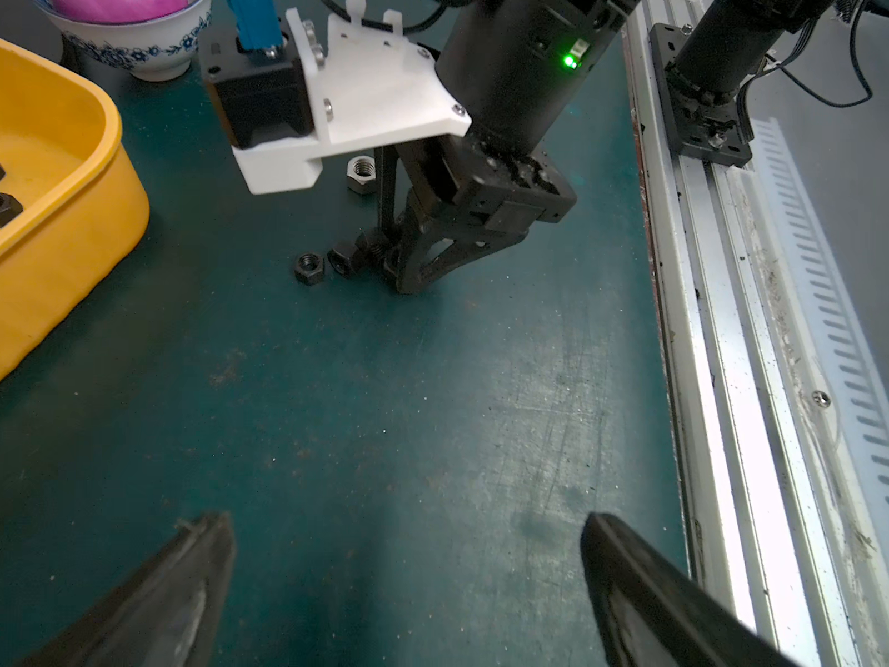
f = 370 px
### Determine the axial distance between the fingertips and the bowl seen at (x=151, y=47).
25 centimeters

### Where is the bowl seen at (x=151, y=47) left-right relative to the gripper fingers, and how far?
left 18 centimeters

